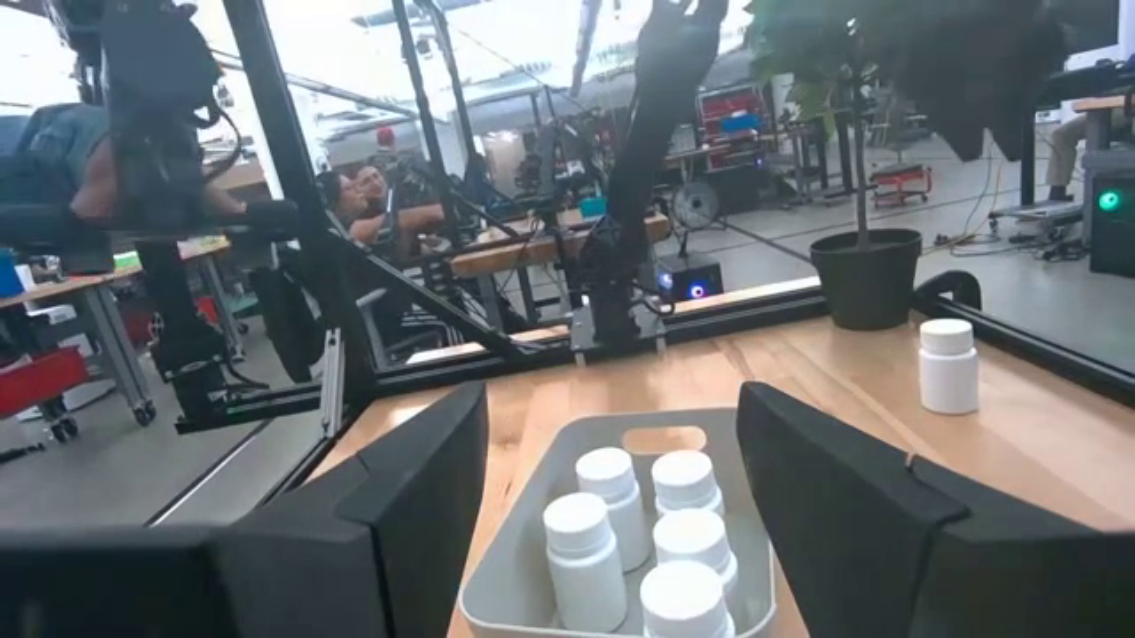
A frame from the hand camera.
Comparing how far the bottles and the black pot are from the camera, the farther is the black pot.
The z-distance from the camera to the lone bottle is 17.9 in.
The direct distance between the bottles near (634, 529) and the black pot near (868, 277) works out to 17.7 in.
